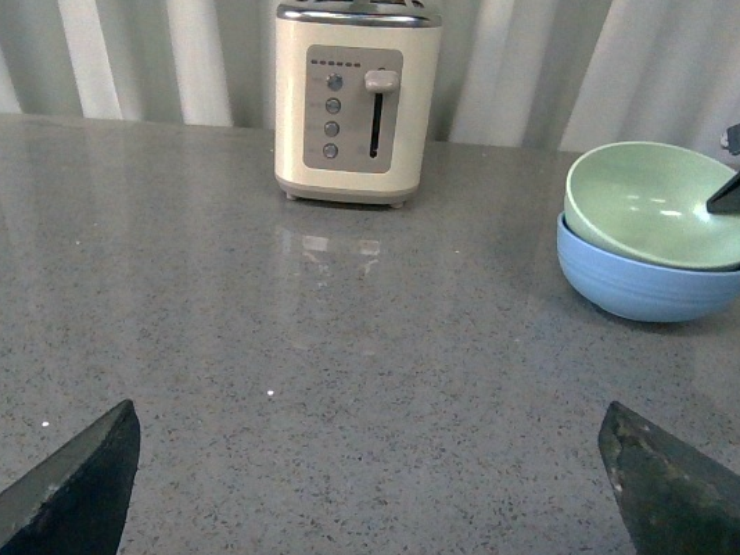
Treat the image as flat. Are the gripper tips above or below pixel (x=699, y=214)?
The gripper tips appear below pixel (x=699, y=214) in the image.
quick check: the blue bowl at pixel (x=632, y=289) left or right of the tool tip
Right for the blue bowl at pixel (x=632, y=289).
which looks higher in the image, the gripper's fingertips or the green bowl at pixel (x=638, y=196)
In the image, the green bowl at pixel (x=638, y=196) appears higher than the gripper's fingertips.
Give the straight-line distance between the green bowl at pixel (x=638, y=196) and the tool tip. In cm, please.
The green bowl at pixel (x=638, y=196) is 43.7 cm away.
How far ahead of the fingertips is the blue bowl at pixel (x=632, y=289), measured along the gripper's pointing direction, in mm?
Still 239 mm.
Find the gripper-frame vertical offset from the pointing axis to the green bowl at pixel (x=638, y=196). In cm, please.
For the arm to point straight at the green bowl at pixel (x=638, y=196), its up/down shift in the gripper's own frame is 7.5 cm down.
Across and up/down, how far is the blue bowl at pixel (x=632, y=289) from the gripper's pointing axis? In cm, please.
In the gripper frame, pointing the fingers straight at the blue bowl at pixel (x=632, y=289) calls for a shift of 20.1 cm right and 10.2 cm down.
